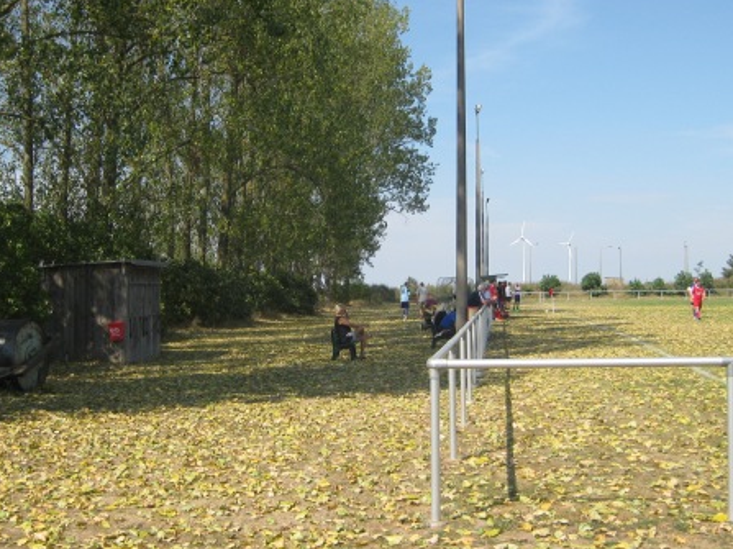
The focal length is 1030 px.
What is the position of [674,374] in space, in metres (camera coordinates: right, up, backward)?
(5.23, -1.70, -17.69)

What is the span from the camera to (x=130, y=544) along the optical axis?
275 inches

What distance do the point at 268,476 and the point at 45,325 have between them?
544 inches

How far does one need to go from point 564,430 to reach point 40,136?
18.4 m

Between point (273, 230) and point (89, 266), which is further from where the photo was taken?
point (273, 230)

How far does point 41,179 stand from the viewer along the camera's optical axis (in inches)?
1147

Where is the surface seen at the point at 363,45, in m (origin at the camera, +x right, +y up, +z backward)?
(-0.17, 11.27, -50.45)

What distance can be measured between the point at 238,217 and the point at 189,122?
24.0ft

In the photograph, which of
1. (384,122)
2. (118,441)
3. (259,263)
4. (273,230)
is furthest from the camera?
(384,122)

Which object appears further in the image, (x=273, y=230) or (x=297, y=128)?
(x=273, y=230)

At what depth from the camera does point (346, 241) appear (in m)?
47.5

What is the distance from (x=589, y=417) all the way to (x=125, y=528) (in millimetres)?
6775

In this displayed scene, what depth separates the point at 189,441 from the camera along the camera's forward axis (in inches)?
454

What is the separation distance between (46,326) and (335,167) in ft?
66.8

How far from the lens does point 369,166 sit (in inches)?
2223

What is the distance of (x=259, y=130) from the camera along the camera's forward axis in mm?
33263

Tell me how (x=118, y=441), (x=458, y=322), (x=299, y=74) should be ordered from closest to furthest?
1. (x=118, y=441)
2. (x=458, y=322)
3. (x=299, y=74)

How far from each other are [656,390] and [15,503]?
9.93 meters

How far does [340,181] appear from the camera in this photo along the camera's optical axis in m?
42.8

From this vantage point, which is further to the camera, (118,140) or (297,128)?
(297,128)

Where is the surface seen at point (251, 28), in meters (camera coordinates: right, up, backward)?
(-2.72, 5.83, -24.23)

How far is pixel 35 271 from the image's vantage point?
19865 millimetres

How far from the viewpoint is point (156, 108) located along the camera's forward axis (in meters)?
28.6
